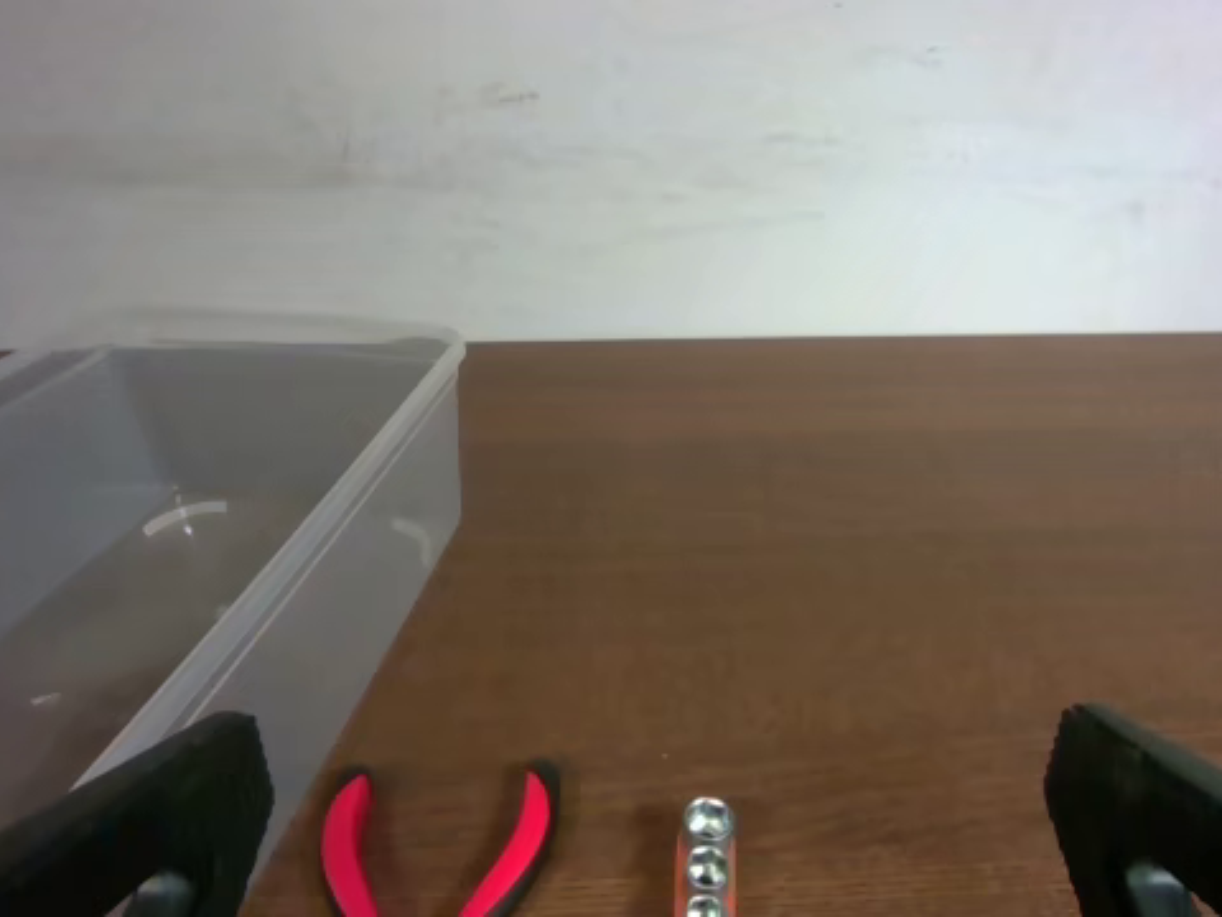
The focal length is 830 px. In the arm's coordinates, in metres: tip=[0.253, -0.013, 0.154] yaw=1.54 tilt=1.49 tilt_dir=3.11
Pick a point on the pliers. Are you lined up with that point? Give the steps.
Pliers: pixel (518, 864)
Where the gripper would land if lowered vertically: below the image
Gap right in the image: about -0.040 m
Gap up in the image: about 0.088 m
Image right, in the arm's axes = (cos(yaw), sin(yaw)) = (cos(1.54), sin(1.54)) = (0.031, 1.000)
Image up, in the arm's axes = (-sin(yaw), cos(yaw)) = (-1.000, 0.031)
Move = gap right * image right + gap up * image up = -0.040 * (0.031, 1.000) + 0.088 * (-1.000, 0.031) = (-0.089, -0.037) m
Goal = tip + move = (0.253, -0.013) + (-0.089, -0.037) = (0.164, -0.050) m
Distance to move = sqrt((-0.089)^2 + (-0.037)^2) = 0.096 m
Lined up (within 0.02 m)? 0.096 >= 0.02, so no
